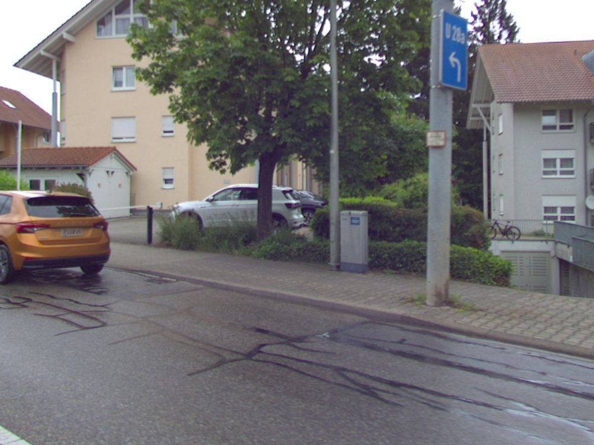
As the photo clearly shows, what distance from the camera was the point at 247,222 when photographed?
16.6 m

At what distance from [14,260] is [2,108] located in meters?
57.1

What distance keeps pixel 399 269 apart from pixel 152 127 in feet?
76.0

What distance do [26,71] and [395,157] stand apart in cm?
2630

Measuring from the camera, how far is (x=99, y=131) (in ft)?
101

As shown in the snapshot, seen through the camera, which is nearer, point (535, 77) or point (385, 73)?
point (385, 73)

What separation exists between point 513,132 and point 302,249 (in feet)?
93.7

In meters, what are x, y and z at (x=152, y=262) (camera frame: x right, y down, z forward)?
(-2.96, 0.78, 11.71)

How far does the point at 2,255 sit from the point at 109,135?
2338 centimetres

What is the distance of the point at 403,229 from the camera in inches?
489

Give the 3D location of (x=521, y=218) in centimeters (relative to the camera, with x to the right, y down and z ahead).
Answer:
(1391, -25, 3609)

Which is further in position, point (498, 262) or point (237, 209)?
point (237, 209)

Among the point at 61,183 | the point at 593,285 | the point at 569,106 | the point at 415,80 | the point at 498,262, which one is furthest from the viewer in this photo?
the point at 569,106

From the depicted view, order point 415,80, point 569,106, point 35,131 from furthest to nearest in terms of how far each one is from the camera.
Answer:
point 35,131 → point 569,106 → point 415,80

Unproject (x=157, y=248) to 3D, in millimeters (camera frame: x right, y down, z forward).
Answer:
(-3323, 600, 13591)

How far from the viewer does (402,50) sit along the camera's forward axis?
10.3 metres

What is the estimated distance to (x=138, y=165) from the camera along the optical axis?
3057cm

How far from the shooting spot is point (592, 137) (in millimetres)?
35237

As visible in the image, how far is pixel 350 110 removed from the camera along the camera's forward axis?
37.8ft

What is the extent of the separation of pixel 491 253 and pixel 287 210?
798 centimetres

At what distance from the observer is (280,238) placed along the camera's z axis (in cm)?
1241

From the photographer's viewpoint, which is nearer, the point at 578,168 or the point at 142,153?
the point at 142,153

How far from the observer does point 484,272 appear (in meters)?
9.20
